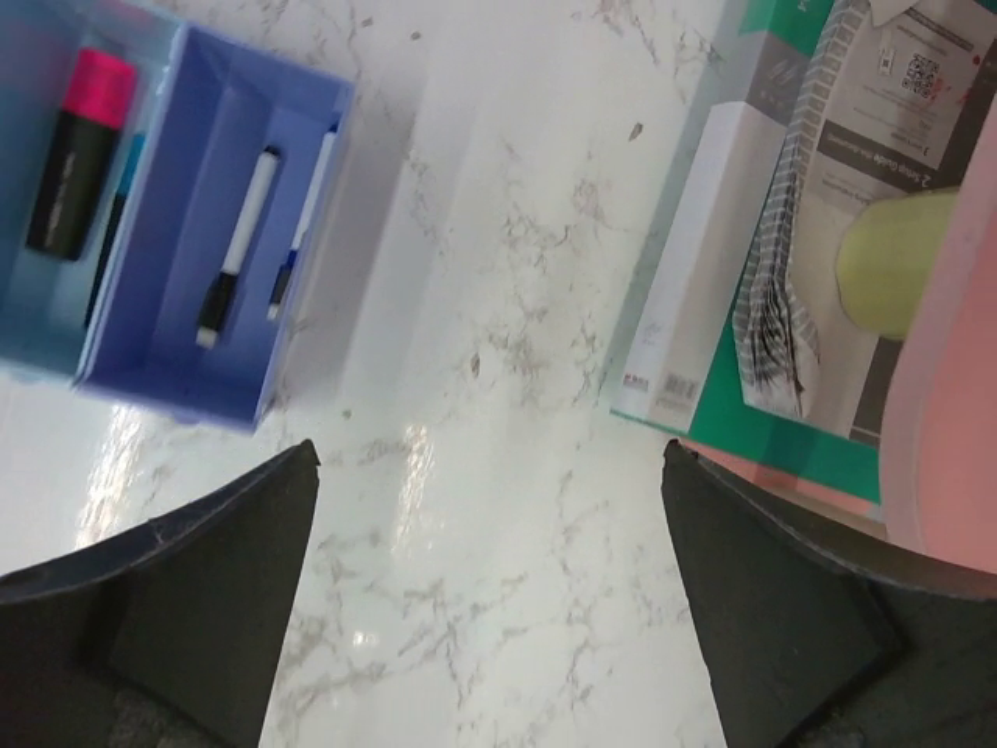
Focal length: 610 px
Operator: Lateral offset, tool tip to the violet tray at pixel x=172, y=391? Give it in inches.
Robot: From here, 5.9 in to the left.
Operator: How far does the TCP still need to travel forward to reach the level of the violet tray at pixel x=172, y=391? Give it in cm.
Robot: Close to 9.8 cm.
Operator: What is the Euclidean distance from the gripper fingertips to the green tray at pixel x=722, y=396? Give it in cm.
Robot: Roughly 25.2 cm.
